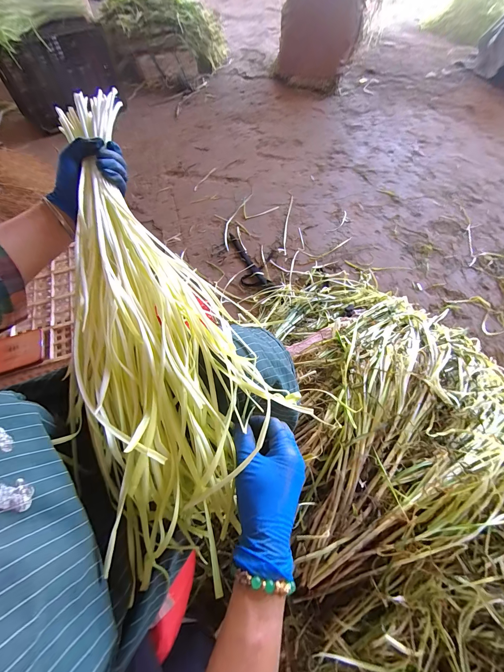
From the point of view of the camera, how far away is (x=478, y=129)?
1399 mm

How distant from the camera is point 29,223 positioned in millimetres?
350

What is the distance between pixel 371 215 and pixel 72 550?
1.27 m

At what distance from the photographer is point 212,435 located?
0.960ft

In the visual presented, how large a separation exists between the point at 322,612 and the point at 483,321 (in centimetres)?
88.2

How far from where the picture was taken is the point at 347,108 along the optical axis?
4.947 feet

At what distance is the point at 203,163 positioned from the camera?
1259 millimetres

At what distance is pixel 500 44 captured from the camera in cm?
157.3

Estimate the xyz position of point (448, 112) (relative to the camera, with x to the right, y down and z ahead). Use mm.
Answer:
(1054, -1200, 1473)

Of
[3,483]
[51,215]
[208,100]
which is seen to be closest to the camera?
[3,483]

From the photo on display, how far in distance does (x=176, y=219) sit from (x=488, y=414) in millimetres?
1114

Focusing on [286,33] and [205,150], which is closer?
[205,150]

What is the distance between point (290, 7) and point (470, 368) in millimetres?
2160

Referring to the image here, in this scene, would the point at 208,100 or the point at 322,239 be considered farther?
the point at 208,100

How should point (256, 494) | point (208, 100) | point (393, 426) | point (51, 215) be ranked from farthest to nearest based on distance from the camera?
point (208, 100) → point (393, 426) → point (51, 215) → point (256, 494)

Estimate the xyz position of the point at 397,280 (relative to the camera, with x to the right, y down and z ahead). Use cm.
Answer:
(49.5, -19.0, 93.5)

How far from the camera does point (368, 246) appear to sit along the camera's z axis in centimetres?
101.5

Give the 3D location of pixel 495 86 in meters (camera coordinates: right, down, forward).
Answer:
(1.407, -1.445, 1.585)

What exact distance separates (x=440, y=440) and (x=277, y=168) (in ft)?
4.03

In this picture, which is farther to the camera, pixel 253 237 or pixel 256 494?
pixel 253 237

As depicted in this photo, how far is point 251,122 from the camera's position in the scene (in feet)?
4.71

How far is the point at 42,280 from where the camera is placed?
599 mm

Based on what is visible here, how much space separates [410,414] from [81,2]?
1.86 metres
